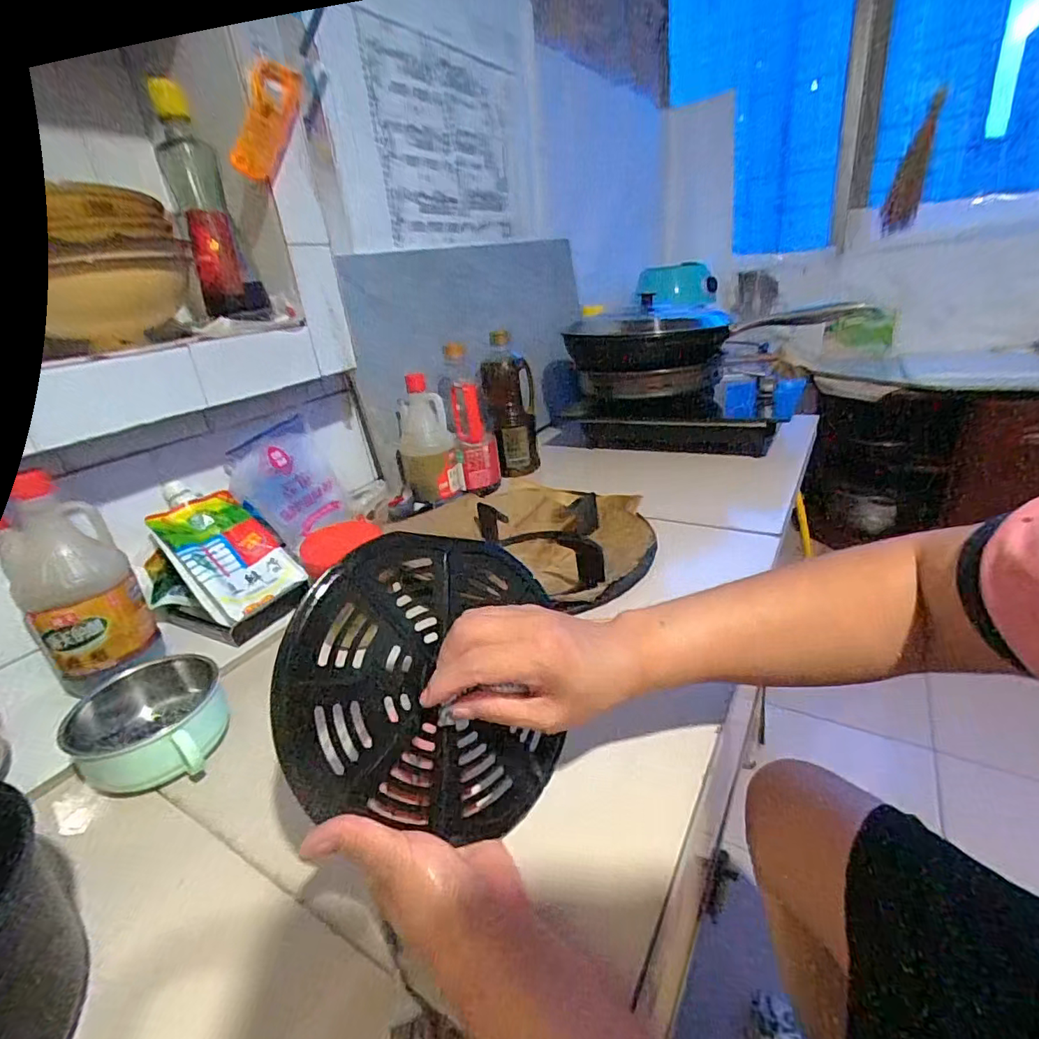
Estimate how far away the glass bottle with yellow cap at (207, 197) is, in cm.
57.6
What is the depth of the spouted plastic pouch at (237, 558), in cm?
60.7
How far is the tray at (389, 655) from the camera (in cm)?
33.8
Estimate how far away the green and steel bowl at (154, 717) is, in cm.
42.2
